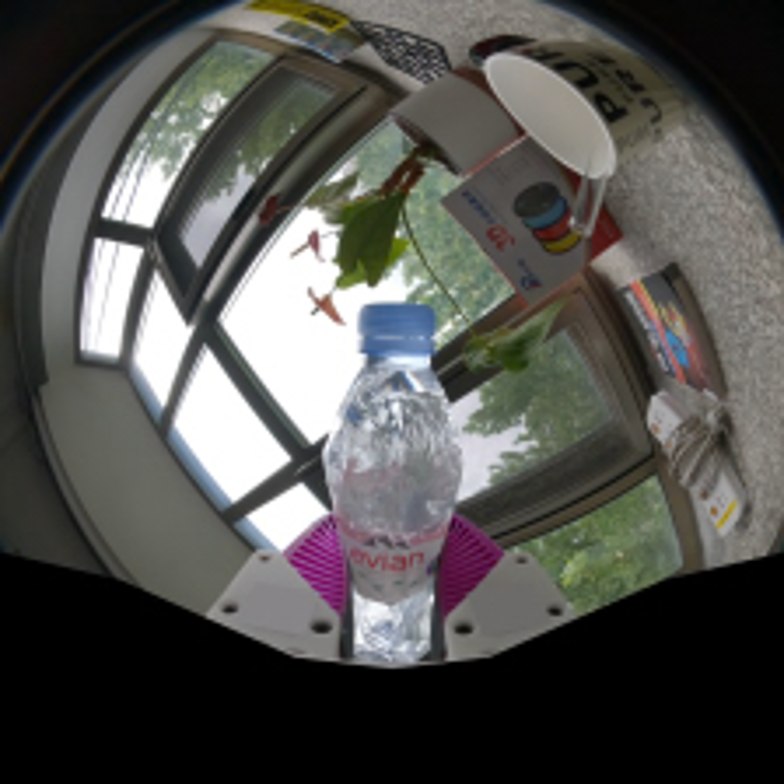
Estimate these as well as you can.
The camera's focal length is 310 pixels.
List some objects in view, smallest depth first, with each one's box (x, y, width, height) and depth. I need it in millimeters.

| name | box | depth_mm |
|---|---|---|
| colorful small box | [441, 136, 182, 172] | 351 |
| green potted plant | [259, 144, 305, 227] | 396 |

